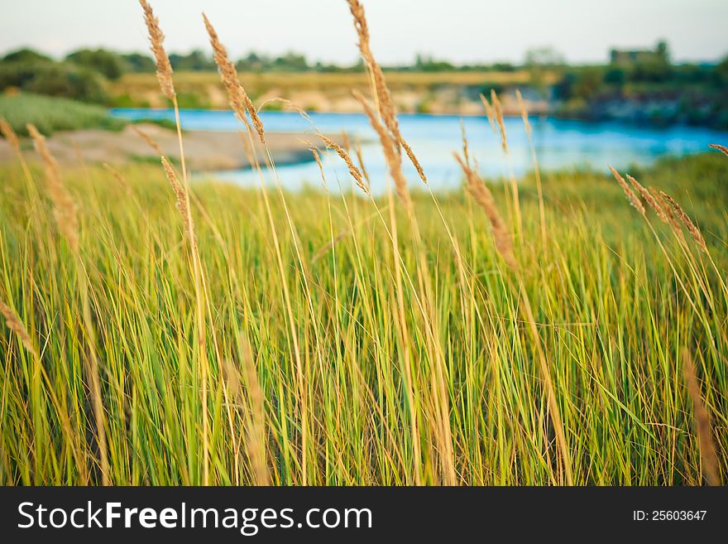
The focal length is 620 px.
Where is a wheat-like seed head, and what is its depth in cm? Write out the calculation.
Pixel: (701, 422)
Opposite edges: (684, 349), (716, 483)
Apparent size = √((716 - 684)² + (483 - 349)²) = 138 px
Physical size ≈ 13.1 cm
Depth = focal length × physical size / apparent size = 620 × 13.1 / 138 = 58.9 cm
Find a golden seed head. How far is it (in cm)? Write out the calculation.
Pixel: (233, 84)
Opposite edges: (202, 15), (261, 142)
Apparent size = √((261 - 202)² + (142 - 15)²) = 140 px
Physical size ≈ 18.2 cm
Depth = focal length × physical size / apparent size = 620 × 18.2 / 140 = 80.6 cm
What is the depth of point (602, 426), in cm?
109.9
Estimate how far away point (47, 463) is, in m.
0.98
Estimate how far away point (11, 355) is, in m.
1.13
